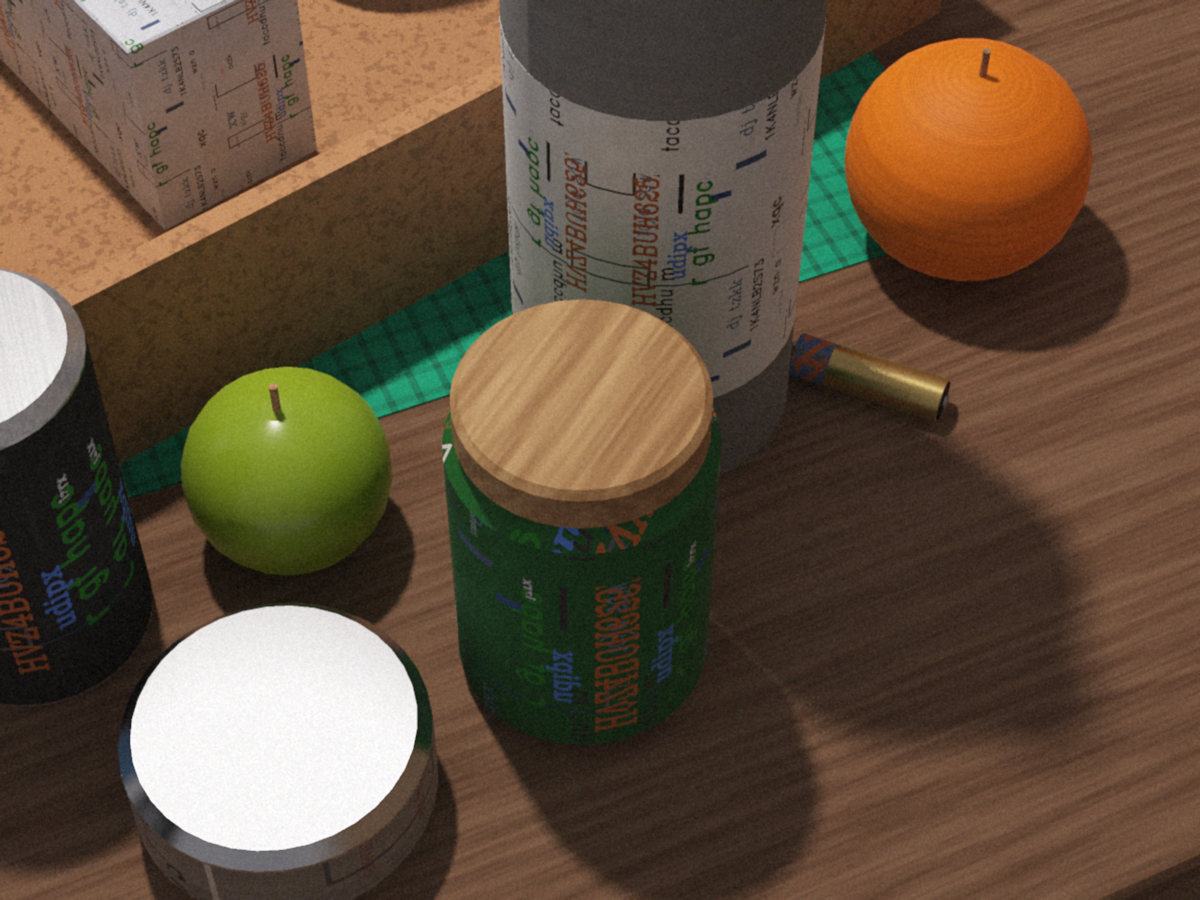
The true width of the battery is 1.4 cm.
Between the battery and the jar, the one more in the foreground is the jar.
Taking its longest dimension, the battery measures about 5.2 cm.
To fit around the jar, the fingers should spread 7.0 cm.
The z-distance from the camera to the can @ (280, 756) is 60.3 cm.
